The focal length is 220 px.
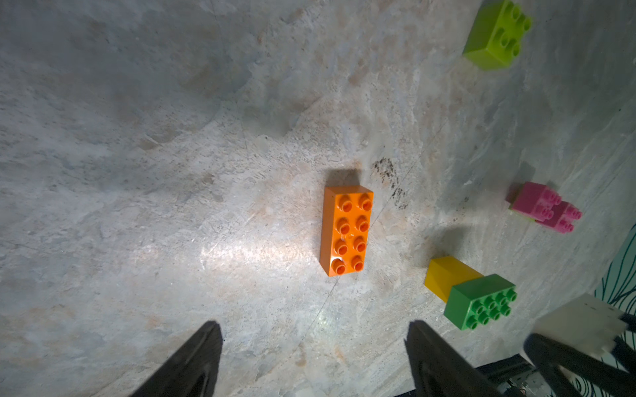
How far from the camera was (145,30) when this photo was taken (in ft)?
0.35

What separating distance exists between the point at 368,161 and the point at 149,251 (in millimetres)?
162

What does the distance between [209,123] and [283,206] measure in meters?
0.07

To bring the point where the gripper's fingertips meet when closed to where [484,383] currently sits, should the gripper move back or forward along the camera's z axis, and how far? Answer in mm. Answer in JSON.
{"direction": "back", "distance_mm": 33}

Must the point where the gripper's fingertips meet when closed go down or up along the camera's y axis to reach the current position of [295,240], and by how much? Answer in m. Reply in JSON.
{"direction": "up", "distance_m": 0.023}

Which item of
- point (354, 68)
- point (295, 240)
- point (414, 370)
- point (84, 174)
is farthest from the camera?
point (295, 240)

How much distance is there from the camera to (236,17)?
11.9cm

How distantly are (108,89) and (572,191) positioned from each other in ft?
1.68

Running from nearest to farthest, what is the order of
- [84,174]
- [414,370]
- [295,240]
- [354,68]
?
[414,370], [84,174], [354,68], [295,240]

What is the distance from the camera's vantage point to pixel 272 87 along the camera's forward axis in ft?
0.44

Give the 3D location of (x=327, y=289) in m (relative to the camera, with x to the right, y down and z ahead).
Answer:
(0.012, 0.074, 0.203)

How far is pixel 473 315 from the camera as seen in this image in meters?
0.20

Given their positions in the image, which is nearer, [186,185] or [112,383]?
[186,185]

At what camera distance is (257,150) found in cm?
14.4

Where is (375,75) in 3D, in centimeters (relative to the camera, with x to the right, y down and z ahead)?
(4.3, -8.5, 15.8)

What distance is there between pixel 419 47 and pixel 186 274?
0.734 ft

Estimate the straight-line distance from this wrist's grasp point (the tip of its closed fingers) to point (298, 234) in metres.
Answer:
0.09

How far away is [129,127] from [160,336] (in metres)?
0.13

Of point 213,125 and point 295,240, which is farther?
point 295,240

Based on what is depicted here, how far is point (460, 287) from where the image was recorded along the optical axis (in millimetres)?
204

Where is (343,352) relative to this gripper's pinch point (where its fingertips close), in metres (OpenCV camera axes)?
(0.031, 0.100, 0.145)

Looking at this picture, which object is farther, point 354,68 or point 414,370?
point 354,68

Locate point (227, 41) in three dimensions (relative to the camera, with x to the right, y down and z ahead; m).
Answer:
(-0.047, -0.082, 0.121)

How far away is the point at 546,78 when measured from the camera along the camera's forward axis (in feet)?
0.73

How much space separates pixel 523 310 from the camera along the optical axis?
386mm

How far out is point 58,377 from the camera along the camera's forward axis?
14.2 centimetres

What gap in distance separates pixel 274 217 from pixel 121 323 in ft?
0.39
